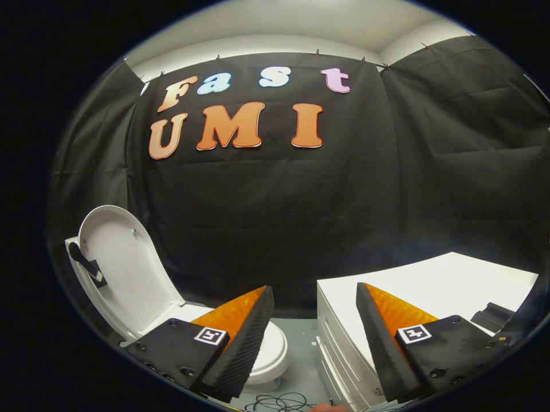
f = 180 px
What's the distance from my viewpoint to pixel (282, 301)?
(1) 18.9 cm (2) 115.3 cm (3) 63.1 cm (4) 34.5 cm
=> 2
Let me check the distance from pixel (206, 317) to pixel (180, 126).
(1) 141.5 cm (2) 279.1 cm
=> 1
Work out how far pixel (180, 126) is from the camera's viewpoint.
(1) 10.5 cm (2) 109.4 cm (3) 50.1 cm (4) 22.9 cm
=> 2
Along the viewing direction, how far away is pixel (206, 317)?
(1) 15.9 cm (2) 9.5 cm (3) 26.3 cm (4) 43.8 cm
=> 2
Depth to pixel (249, 214), please.
(1) 704.6 cm (2) 205.3 cm (3) 380.4 cm (4) 110.9 cm
=> 4
Depth of pixel (409, 242) from the viewer?
(1) 697.2 cm (2) 87.0 cm (3) 348.5 cm (4) 174.2 cm
=> 2
